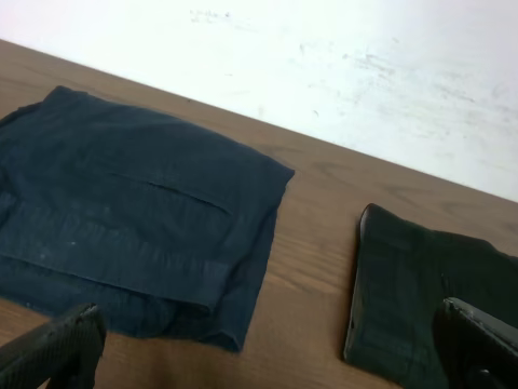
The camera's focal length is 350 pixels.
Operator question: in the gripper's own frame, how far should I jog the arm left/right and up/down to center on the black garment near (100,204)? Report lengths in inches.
5.1 left, 2.1 down
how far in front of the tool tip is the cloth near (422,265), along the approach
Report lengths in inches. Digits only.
8.7
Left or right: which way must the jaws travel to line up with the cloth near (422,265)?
right
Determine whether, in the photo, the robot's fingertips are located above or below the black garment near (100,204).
below
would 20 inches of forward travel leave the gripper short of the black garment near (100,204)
no
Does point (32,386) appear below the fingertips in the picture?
yes
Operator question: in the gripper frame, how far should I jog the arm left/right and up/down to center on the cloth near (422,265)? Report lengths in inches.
6.2 right, 6.0 down
